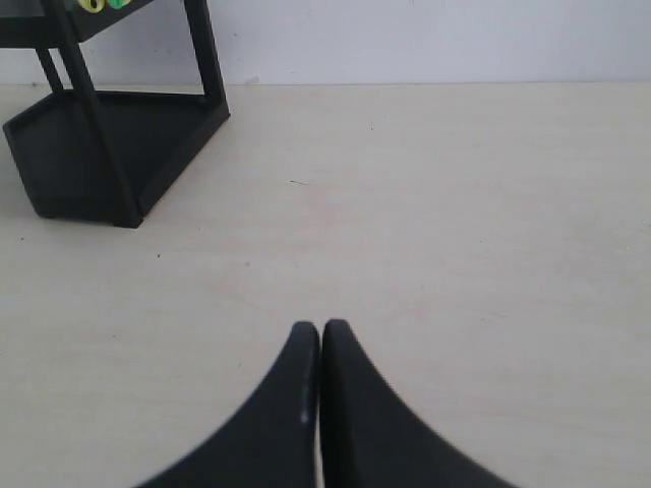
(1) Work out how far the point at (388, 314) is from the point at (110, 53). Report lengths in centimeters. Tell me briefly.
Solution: I'd say 56.3cm.
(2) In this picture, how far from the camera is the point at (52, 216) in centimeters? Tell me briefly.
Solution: The depth is 46.8cm.
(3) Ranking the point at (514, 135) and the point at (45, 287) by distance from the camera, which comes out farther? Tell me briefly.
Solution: The farther one is the point at (514, 135).
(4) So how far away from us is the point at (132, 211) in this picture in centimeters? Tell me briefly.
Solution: It's 44.2cm away.
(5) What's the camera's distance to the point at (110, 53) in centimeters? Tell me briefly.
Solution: The depth is 69.0cm.
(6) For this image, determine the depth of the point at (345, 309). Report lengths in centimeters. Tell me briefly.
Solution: 35.5cm from the camera.
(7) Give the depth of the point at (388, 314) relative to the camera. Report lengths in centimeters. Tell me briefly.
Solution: About 34.9cm.
